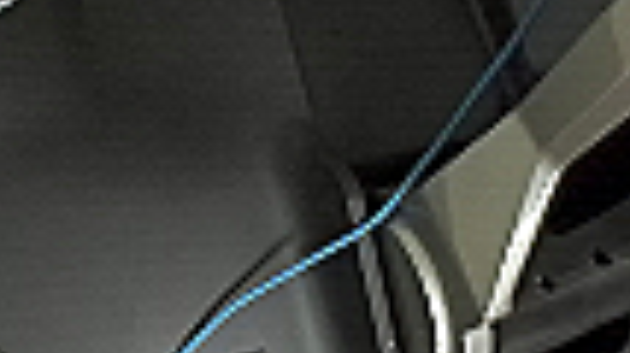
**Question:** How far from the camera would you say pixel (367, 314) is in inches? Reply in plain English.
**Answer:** Close to 12.8 inches.

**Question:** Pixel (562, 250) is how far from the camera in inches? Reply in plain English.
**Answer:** That's 9.9 inches.

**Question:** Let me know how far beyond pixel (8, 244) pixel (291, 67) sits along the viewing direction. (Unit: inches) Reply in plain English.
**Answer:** It's 1.9 inches deeper.

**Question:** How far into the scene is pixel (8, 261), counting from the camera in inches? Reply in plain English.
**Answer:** Around 12.1 inches.

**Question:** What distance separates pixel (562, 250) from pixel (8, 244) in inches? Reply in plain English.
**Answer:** approx 11.6 inches

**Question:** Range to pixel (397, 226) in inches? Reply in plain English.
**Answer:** I'd estimate 12.0 inches.

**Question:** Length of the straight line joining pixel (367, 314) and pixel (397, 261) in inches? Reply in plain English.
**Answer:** Somewhere around 1.6 inches.

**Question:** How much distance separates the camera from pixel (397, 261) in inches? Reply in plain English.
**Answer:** Roughly 12.1 inches from the viewpoint.

